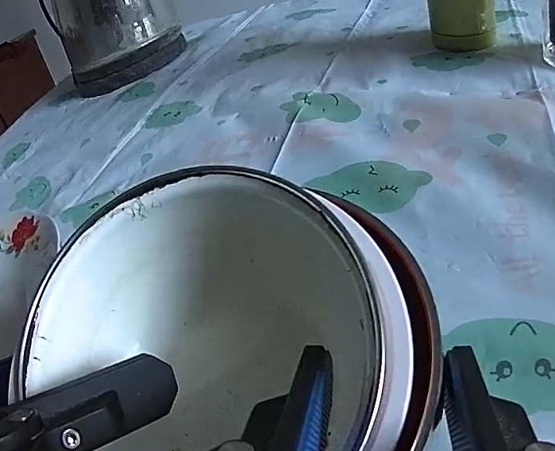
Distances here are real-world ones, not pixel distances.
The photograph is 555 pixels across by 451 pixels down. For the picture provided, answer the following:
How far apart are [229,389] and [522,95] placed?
0.885ft

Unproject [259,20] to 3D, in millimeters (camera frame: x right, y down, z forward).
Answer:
(-33, -269, 605)

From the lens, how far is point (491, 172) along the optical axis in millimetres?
237

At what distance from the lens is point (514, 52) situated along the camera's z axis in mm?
348

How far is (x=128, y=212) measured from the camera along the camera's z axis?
15.0cm

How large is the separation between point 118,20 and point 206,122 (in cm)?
26.3

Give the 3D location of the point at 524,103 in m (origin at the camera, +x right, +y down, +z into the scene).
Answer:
(0.155, -0.080, 0.276)

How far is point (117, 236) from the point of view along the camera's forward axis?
15.0 centimetres

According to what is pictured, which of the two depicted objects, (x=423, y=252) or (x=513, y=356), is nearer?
(x=513, y=356)

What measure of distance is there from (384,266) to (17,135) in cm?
60.9

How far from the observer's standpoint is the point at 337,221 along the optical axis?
121mm

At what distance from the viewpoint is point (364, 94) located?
0.34 m

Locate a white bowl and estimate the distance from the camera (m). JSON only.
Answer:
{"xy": [212, 317], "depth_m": 0.154}

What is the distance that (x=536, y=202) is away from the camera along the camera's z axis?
0.689 feet

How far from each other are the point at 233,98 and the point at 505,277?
29.1cm

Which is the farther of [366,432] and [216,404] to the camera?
[216,404]

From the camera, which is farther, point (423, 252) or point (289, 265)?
point (423, 252)

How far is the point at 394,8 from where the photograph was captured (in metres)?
0.51
